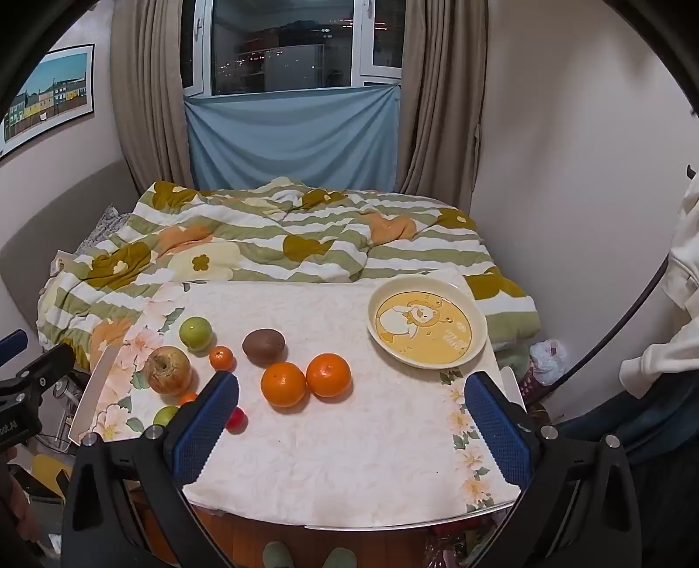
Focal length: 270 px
Which one is more in the foreground, the spot at pixel 464,138 or the spot at pixel 298,512? Answer in JSON. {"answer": "spot at pixel 298,512"}
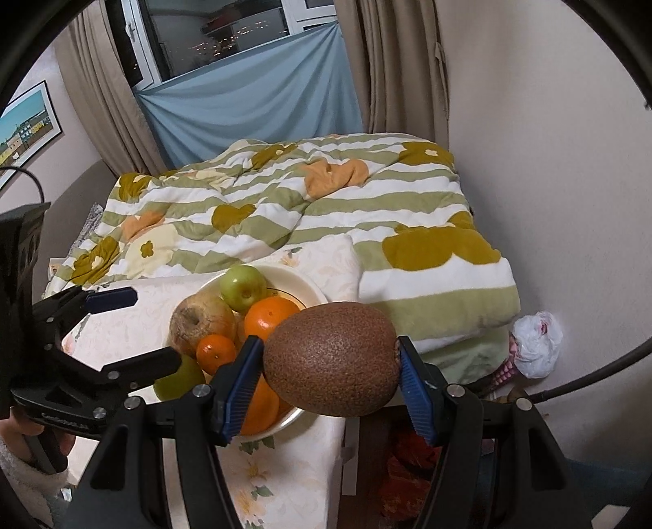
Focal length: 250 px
Which one is more in the foreground, the spot at pixel 207,298 or the spot at pixel 329,396? Answer in JSON. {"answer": "spot at pixel 329,396"}
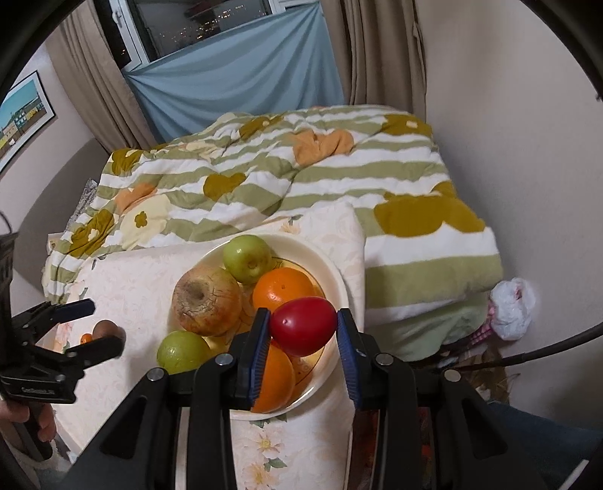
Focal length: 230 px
Which one is more in the foreground, the spot at pixel 355,184 or the spot at pixel 138,358? Answer in JSON. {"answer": "spot at pixel 138,358"}
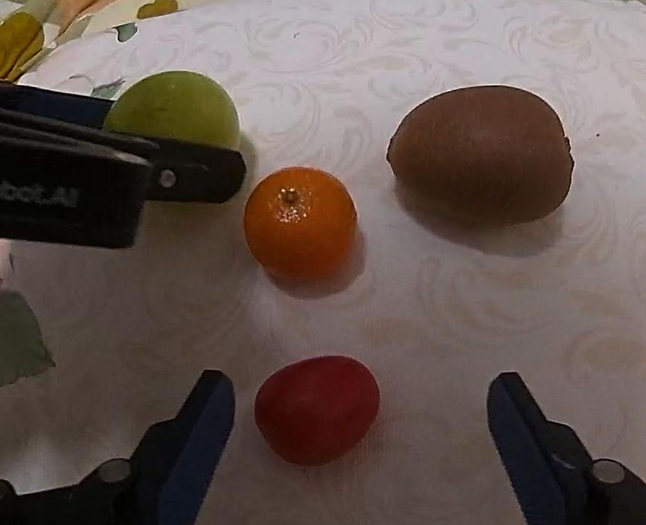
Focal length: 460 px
Which one is more in the foreground, the spot at pixel 48,49 or the spot at pixel 546,296? Answer in JSON. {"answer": "spot at pixel 546,296"}
